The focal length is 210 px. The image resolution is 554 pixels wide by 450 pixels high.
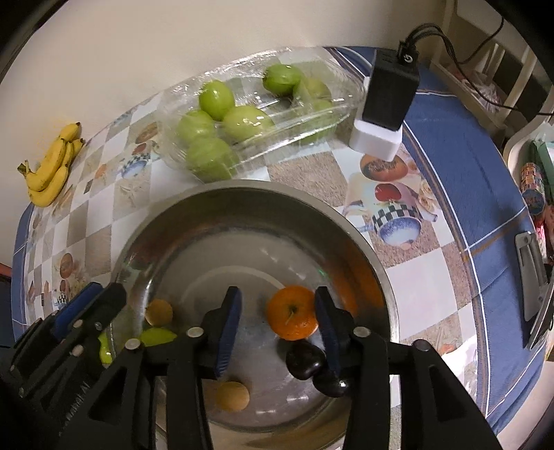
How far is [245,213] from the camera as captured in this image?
0.170 meters

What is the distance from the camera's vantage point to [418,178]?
17.4cm

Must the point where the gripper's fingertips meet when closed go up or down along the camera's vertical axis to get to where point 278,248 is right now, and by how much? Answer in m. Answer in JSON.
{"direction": "up", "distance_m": 0.028}

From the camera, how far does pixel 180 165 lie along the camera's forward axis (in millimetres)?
167

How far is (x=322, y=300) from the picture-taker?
0.100 m

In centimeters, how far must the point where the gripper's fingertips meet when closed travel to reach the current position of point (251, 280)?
4.3

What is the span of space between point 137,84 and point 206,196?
0.329 metres

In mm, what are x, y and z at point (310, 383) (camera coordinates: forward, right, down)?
(137, 27, 114)

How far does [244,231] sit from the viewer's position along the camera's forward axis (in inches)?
6.92

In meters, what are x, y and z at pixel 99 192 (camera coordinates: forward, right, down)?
(0.226, -0.258, -0.066)

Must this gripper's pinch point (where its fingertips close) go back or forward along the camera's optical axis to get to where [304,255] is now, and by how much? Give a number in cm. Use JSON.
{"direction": "forward", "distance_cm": 3.5}

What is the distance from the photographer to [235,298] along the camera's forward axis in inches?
4.26

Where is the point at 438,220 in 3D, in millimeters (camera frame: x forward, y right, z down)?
(159, 153, -17)

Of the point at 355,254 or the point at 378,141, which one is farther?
the point at 378,141

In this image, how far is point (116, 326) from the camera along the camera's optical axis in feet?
0.462

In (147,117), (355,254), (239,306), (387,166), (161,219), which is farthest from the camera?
(147,117)

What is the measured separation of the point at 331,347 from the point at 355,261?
7.7cm

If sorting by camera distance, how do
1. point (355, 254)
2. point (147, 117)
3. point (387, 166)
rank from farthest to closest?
point (147, 117) > point (387, 166) > point (355, 254)

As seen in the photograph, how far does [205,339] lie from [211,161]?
13.6 cm

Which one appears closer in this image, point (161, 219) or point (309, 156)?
point (161, 219)

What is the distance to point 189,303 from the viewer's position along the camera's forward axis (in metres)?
0.167

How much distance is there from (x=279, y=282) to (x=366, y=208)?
98 mm

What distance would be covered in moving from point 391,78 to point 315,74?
0.391 ft

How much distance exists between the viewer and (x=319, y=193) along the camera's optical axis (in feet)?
0.599

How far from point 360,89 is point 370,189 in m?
0.096

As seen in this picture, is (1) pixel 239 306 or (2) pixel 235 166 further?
(2) pixel 235 166

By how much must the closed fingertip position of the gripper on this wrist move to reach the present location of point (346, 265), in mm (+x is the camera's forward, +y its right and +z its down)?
(16, 49, -17)
